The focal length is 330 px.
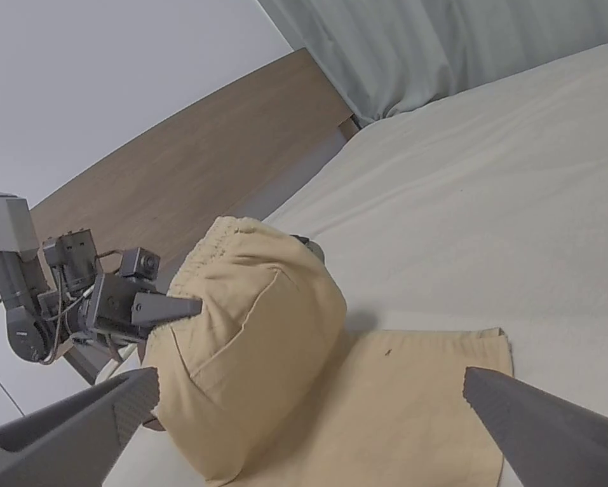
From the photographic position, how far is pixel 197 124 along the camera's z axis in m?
1.093

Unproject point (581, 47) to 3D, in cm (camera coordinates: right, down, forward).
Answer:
(85.5, -57.5, 70.1)

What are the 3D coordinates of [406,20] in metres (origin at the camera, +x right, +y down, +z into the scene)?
(0.376, -0.808, 1.006)

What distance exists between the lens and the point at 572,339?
0.742 ft

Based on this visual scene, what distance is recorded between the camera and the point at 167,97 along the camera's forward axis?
107.6cm

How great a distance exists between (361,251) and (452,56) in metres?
0.908

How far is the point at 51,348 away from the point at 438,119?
1077 mm

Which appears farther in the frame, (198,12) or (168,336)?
(198,12)

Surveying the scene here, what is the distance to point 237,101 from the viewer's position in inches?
46.41

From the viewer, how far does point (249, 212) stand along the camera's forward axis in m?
1.187

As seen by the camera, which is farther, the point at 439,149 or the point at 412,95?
the point at 412,95

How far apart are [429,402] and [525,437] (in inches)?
9.41

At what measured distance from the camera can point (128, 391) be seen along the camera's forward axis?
8.0 cm

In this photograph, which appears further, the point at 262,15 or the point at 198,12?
the point at 262,15

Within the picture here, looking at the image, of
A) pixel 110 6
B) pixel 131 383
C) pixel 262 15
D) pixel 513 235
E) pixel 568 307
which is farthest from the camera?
pixel 262 15

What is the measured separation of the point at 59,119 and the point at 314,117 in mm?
987

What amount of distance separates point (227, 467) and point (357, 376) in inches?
6.41

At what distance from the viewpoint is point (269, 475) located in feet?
0.966

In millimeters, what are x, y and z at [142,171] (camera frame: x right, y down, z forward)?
(-527, -226, 990)

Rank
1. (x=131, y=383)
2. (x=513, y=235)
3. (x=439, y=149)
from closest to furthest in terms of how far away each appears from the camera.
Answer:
1. (x=131, y=383)
2. (x=513, y=235)
3. (x=439, y=149)

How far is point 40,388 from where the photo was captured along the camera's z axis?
0.787 metres

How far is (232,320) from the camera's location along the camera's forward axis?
258 mm

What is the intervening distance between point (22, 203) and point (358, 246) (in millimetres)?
520
